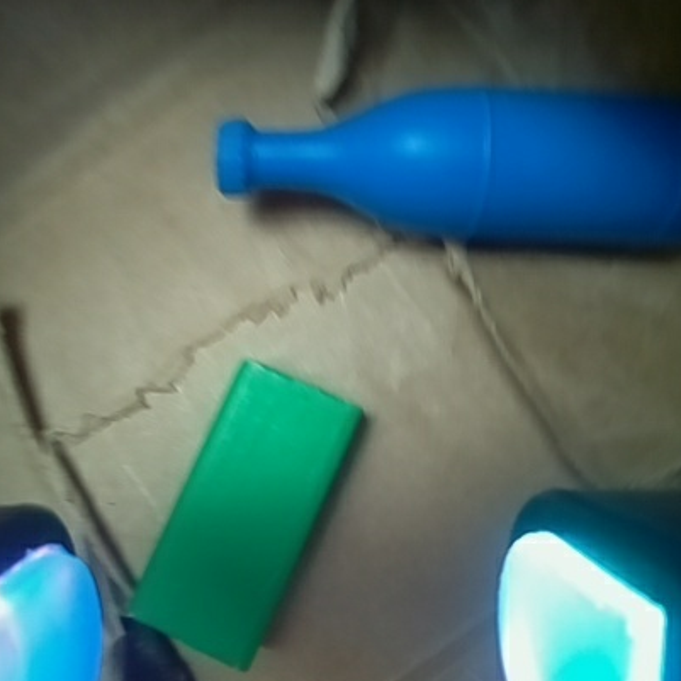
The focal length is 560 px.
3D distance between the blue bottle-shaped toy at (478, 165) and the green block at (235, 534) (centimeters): 9
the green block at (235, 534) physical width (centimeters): 3
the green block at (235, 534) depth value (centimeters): 12
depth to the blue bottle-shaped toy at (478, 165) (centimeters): 11
